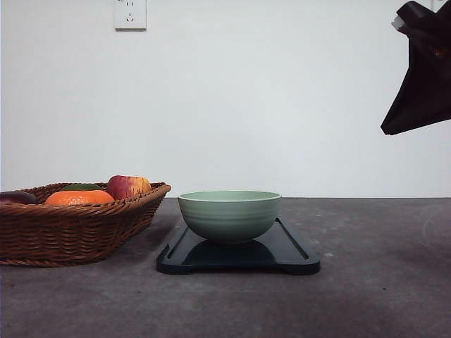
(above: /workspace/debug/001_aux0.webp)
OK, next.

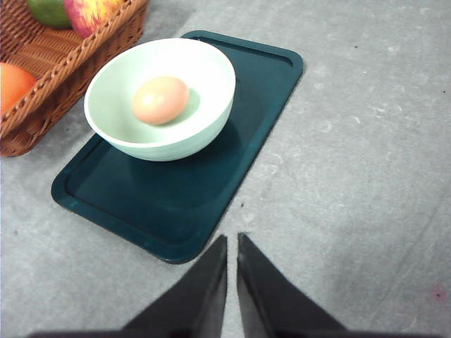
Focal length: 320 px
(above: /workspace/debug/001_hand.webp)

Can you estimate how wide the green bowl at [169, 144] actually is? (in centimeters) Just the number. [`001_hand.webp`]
12.7
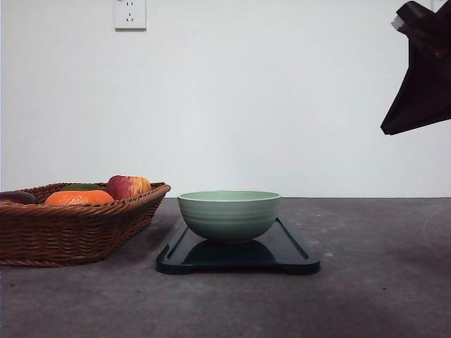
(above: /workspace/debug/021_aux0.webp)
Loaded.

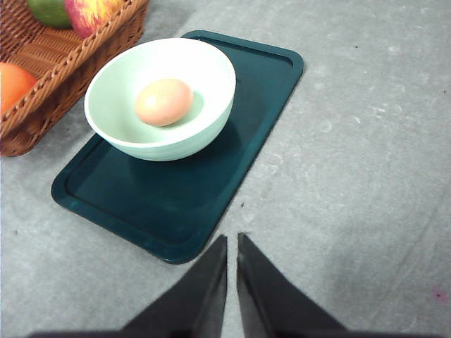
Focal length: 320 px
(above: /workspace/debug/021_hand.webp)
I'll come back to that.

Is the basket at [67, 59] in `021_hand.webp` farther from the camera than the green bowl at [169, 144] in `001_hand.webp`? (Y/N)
Y
